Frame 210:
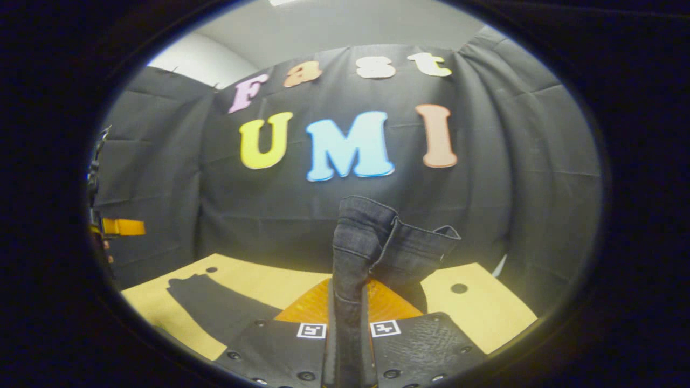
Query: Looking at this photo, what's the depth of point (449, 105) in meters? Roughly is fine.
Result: roughly 0.61 m
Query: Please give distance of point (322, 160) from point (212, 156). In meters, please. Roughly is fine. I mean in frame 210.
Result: roughly 0.86 m
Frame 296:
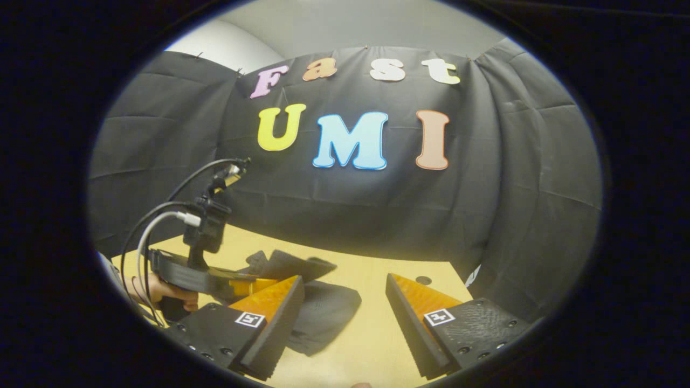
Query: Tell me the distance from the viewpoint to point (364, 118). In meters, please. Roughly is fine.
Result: roughly 0.75 m
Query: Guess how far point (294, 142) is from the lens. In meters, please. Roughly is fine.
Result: roughly 0.86 m
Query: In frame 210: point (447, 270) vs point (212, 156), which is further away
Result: point (212, 156)
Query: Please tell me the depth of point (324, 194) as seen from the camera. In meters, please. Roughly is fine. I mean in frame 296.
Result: roughly 0.82 m
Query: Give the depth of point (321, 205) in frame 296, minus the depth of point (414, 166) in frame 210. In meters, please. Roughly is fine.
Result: 0.19 m
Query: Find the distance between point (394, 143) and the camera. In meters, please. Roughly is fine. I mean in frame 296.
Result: roughly 0.72 m
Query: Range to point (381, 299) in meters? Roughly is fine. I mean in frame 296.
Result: roughly 0.38 m
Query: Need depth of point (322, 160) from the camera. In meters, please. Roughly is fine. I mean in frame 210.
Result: roughly 0.71 m
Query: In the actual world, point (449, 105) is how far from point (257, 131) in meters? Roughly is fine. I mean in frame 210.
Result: roughly 1.02 m
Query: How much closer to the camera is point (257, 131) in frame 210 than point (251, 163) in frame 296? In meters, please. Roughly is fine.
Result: 0.14 m
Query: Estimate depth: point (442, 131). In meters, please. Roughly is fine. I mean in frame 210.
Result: roughly 0.61 m
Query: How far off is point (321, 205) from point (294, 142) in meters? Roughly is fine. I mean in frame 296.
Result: roughly 0.41 m
